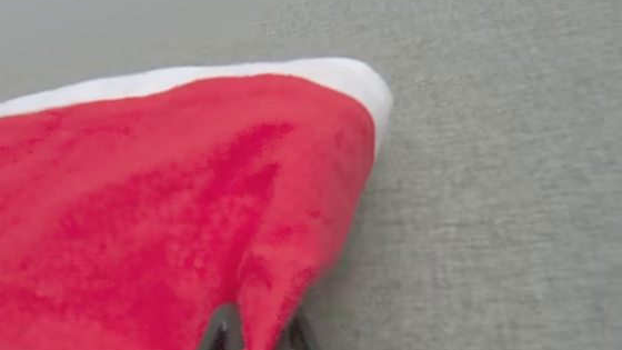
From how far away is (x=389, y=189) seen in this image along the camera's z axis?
0.499 feet

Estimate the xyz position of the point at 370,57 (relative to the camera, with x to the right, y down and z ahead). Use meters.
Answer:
(0.021, -0.042, 0.204)

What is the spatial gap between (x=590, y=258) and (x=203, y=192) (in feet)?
0.280

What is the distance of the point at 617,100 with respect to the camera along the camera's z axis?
0.515 feet

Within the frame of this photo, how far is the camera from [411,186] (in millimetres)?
151

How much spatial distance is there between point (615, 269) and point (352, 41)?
12.9 centimetres

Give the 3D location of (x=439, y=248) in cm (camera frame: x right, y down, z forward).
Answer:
(3.0, 1.8, 13.4)

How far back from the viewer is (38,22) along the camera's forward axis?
579 millimetres

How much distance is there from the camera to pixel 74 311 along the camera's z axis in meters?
0.119

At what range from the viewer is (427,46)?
200 millimetres

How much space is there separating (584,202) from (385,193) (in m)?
0.046

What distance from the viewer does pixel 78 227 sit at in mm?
130

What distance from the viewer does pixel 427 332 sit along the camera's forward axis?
119 mm

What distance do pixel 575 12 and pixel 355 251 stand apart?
0.117 metres

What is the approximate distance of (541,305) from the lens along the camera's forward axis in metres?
0.118

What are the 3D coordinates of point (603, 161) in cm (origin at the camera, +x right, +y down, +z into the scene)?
(7.1, -0.3, 14.3)
